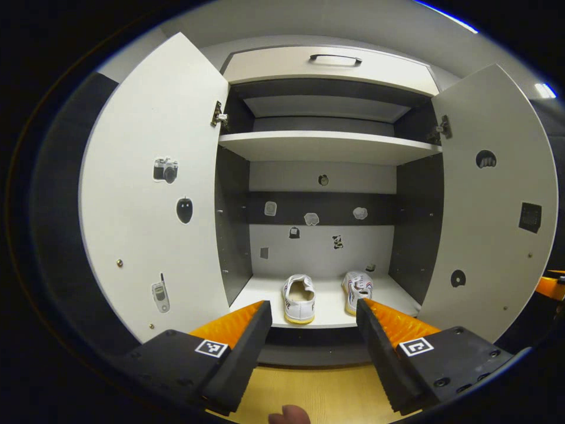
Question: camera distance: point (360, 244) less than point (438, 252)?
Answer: No

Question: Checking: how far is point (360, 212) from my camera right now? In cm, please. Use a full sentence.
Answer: Point (360, 212) lies at roughly 58.7 centimetres from the camera.

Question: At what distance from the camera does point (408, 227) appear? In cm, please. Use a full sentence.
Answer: Point (408, 227) has a depth from the camera of 46.0 centimetres.

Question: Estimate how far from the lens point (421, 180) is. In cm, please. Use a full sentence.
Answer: The camera depth at point (421, 180) is 39.2 centimetres.

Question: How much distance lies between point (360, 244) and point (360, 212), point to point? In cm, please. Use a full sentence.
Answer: The 3D distance between point (360, 244) and point (360, 212) comes to 12.6 centimetres.

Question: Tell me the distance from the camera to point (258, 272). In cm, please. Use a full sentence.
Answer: The distance from the camera to point (258, 272) is 65.3 centimetres.

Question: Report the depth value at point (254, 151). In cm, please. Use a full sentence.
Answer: The camera sees point (254, 151) at a depth of 47.8 centimetres.

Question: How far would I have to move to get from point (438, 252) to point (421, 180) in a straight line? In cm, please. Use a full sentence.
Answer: Measured in 3D, the distance from point (438, 252) to point (421, 180) is 22.5 centimetres.

